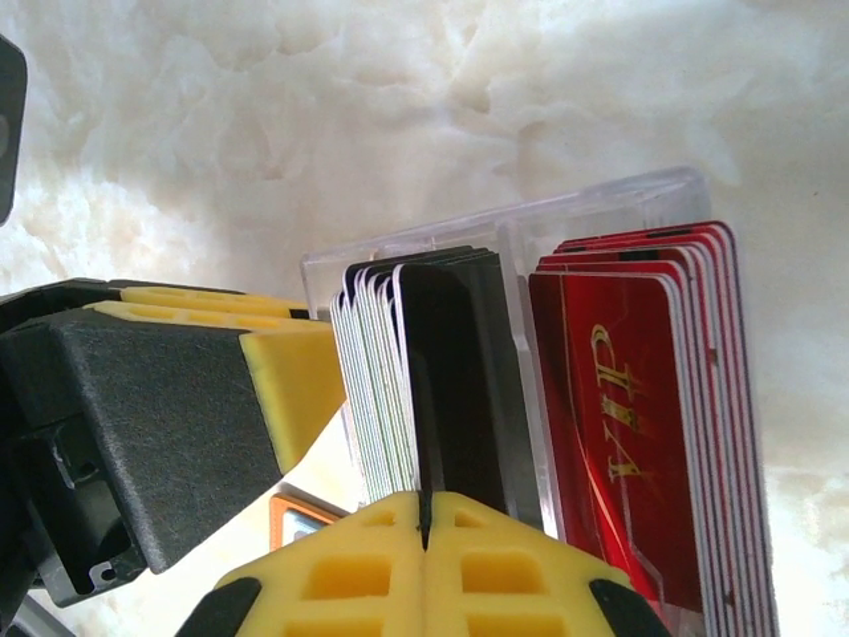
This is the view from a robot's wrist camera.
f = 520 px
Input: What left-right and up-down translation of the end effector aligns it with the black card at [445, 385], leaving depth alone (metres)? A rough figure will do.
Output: 0.00 metres to the right; 0.02 metres up
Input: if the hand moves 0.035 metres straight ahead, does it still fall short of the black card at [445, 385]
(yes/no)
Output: no
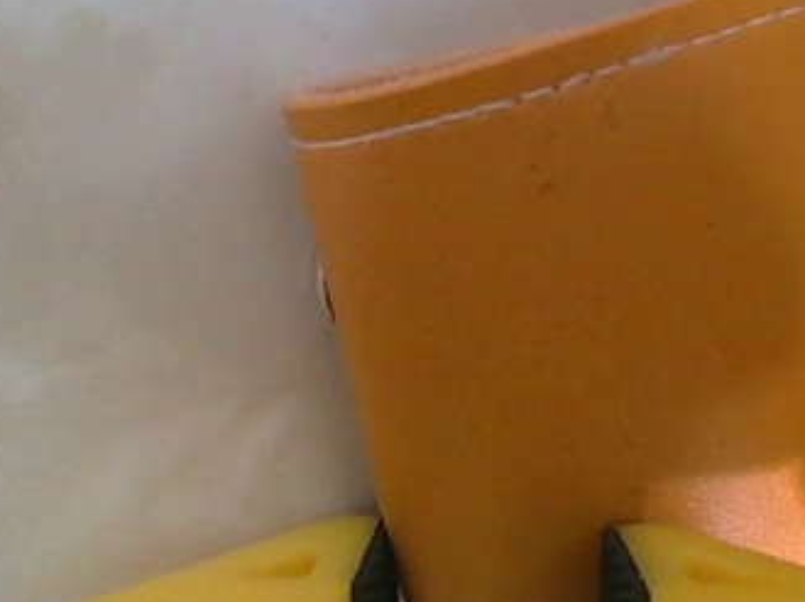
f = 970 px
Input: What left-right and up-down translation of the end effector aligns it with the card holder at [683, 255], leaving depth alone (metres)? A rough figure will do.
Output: 0.02 metres to the right; 0.03 metres up
